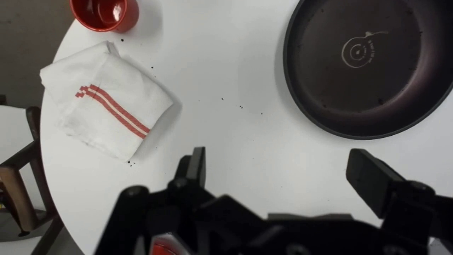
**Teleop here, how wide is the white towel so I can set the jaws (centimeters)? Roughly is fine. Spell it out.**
Twenty-two centimetres

